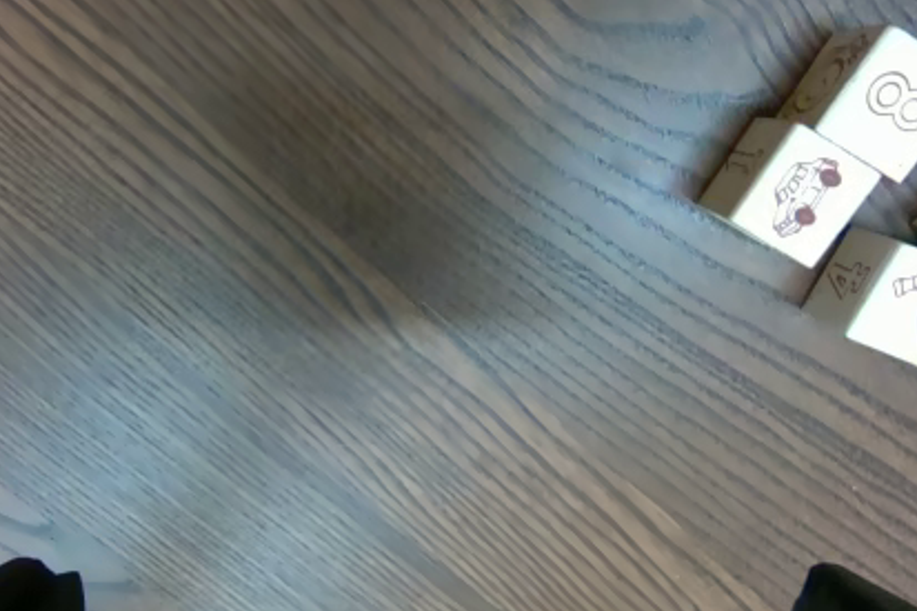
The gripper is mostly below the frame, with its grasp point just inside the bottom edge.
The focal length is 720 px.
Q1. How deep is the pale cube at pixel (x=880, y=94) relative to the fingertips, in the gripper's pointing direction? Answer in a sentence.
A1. The remaining forward travel before the fingers are even with the pale cube at pixel (x=880, y=94) is 0.129 m.

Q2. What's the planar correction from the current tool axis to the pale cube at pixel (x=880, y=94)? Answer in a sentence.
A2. The end effector points straight at the pale cube at pixel (x=880, y=94) after shifting 0.125 m right and 0.049 m up.

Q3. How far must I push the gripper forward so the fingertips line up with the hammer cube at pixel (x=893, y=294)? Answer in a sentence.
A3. In the gripper's forward direction, the gap from the tips to the hammer cube at pixel (x=893, y=294) measures 0.123 m.

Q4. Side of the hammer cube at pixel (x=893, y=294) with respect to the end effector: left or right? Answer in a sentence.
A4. Relative to the gripper, the hammer cube at pixel (x=893, y=294) is on the right.

